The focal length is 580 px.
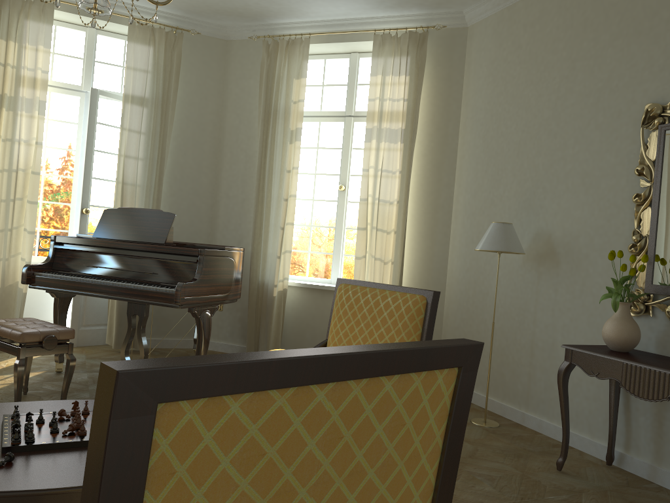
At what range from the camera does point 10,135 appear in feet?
18.2

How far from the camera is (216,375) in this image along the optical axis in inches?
26.2

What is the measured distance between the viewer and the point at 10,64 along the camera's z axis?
5.55 metres

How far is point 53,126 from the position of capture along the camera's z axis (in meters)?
6.15

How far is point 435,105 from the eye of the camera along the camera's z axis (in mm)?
5698

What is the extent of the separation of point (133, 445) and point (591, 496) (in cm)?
325

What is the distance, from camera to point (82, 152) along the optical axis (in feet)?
20.7

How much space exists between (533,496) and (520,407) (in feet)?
4.93

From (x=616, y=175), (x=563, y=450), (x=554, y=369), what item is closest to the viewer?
(x=563, y=450)

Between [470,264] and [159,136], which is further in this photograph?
[159,136]

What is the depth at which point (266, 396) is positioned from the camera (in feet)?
2.40

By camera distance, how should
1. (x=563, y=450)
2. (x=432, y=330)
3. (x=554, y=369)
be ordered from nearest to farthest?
1. (x=432, y=330)
2. (x=563, y=450)
3. (x=554, y=369)

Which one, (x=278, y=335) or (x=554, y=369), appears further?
(x=278, y=335)

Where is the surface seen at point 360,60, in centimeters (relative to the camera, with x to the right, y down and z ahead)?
(27, -208, 633)

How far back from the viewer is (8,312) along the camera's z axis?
567 cm

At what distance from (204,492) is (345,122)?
5.90 metres

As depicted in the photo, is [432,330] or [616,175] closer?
[432,330]

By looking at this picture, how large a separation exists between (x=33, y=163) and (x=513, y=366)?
4832mm

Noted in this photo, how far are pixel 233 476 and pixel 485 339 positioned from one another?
14.9 ft

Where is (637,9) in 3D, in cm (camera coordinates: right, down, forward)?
(202, -162, 388)

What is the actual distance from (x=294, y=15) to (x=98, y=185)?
2712 millimetres

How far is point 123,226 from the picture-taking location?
4697 mm

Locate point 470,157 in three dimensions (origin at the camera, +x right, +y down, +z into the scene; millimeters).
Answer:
(1263, -878, 5423)
